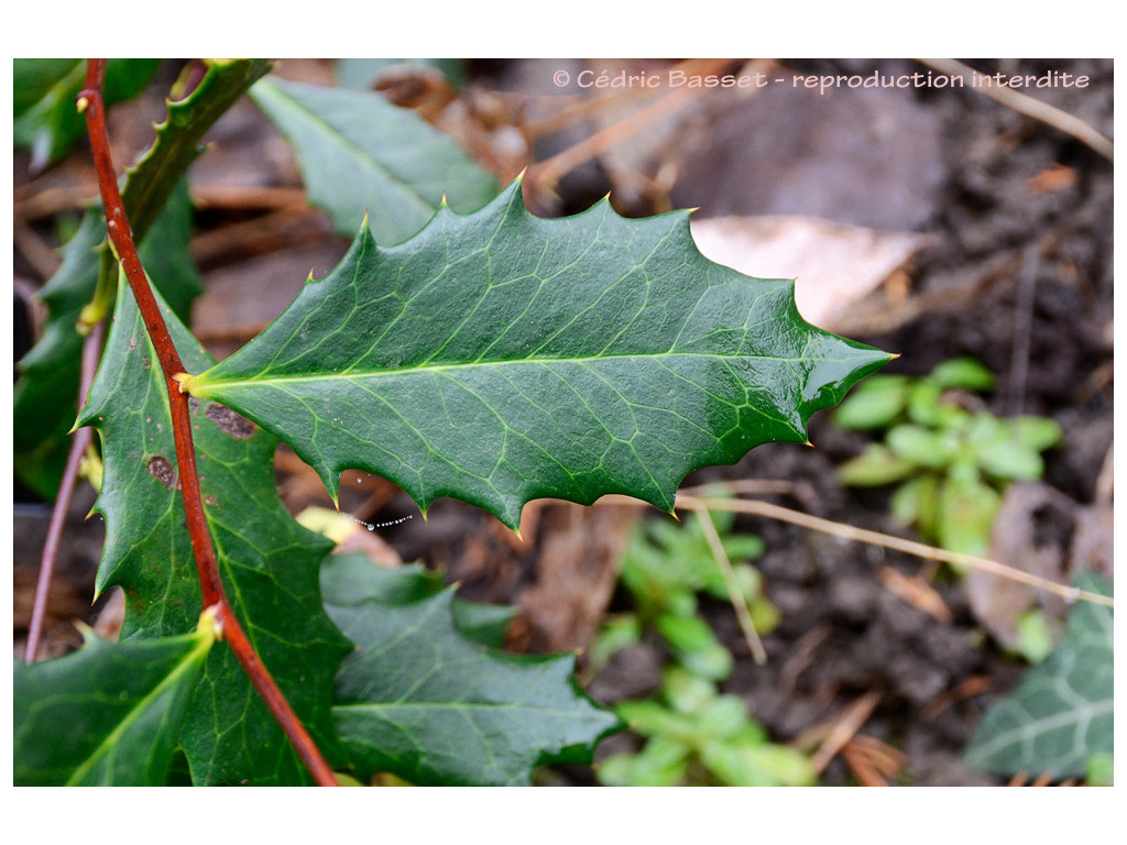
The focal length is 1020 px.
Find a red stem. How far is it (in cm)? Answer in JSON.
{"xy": [181, 436], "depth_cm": 11.6}
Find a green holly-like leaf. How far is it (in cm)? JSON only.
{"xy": [535, 363], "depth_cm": 11.7}
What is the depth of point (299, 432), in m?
0.116
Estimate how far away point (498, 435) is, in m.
0.117
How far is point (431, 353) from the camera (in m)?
0.118
